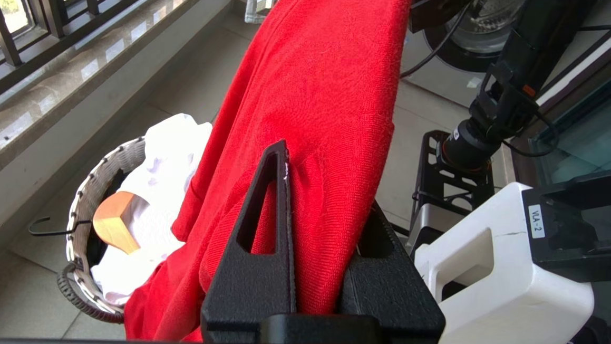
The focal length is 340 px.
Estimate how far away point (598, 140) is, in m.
1.396
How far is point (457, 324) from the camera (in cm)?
39.5
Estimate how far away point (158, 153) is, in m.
0.682
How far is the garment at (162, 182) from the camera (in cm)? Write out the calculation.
True size ≈ 38.6 cm
Opposite edges: (120, 304), (186, 114)
Apparent size = √((186 − 120)² + (304 − 114)²) = 201 px
Distance from the camera = focal length × true size / apparent size = 340 × 38.6 / 201 = 65.3 cm
